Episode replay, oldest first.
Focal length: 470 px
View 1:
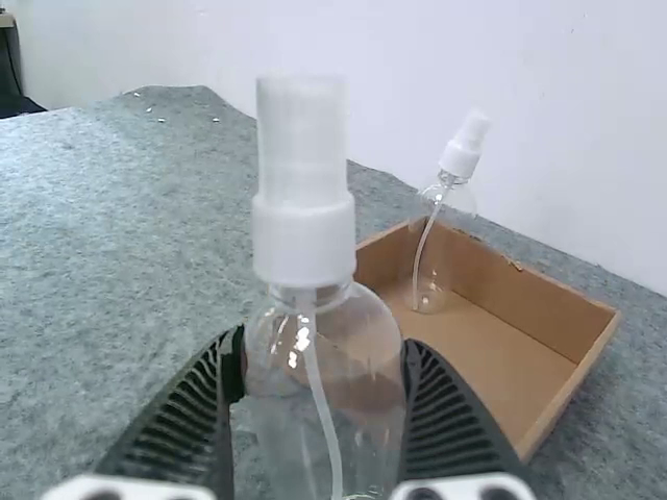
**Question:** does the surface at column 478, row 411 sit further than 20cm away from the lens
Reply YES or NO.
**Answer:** NO

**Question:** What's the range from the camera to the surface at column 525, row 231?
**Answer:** ~50.4cm

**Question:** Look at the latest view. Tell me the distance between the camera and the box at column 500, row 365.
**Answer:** ~30.1cm

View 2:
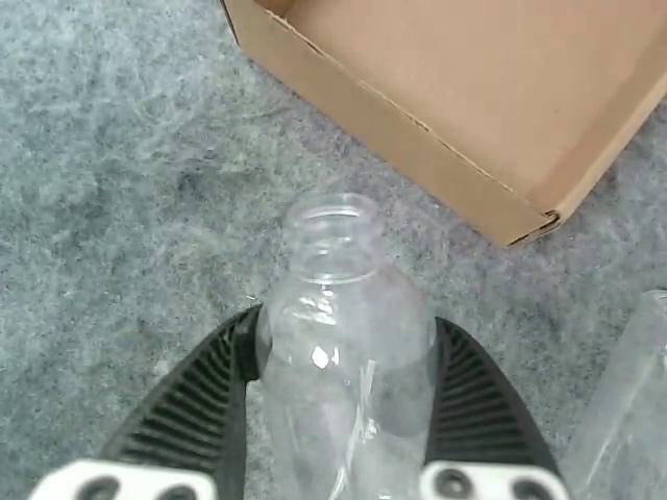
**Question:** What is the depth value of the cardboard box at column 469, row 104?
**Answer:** ~21.3cm

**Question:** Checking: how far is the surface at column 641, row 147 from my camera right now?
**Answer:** ~21.1cm

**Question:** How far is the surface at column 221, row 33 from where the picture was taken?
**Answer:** ~22.3cm

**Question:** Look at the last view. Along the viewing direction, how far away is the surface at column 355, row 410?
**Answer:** ~11.6cm

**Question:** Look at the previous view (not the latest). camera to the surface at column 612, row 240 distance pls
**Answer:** ~45.2cm

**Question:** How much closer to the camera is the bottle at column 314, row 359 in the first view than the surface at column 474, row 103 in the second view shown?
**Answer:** 10.6cm

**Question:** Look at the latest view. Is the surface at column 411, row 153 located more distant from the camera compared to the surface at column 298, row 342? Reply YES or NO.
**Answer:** YES

